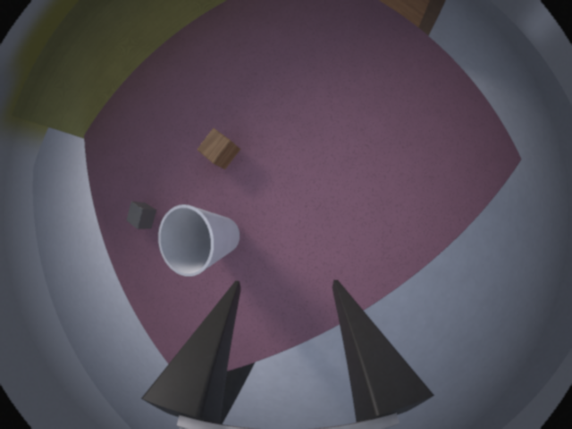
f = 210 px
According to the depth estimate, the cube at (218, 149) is 25.1 cm from the camera.
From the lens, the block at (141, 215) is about 27.7 cm away.
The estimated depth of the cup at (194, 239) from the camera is 25.7 cm.
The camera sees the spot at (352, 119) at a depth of 26.1 cm.
